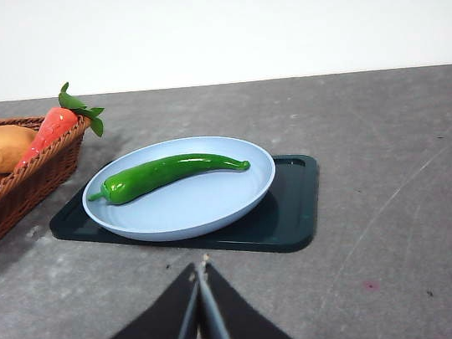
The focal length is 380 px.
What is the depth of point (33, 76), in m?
0.835
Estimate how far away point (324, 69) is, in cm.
69.0
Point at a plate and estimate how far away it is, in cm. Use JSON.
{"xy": [192, 210], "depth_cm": 37.8}
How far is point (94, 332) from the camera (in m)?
0.275
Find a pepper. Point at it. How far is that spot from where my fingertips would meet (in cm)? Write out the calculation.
Where the fingertips would meet: at (202, 290), depth ≈ 12.3 cm
Pepper: at (169, 173), depth ≈ 42.1 cm
Ahead = object depth - fingertip depth = 42.1 - 12.3 = 29.8 cm
Right of the fingertips ≈ -3.4 cm
Down from the fingertips ≈ -5.9 cm
Total distance = sqrt(ahead^2 + right^2 + down^2) = sqrt(29.8^2 + (-3.4)^2 + (-5.9)^2) = 30.6 cm
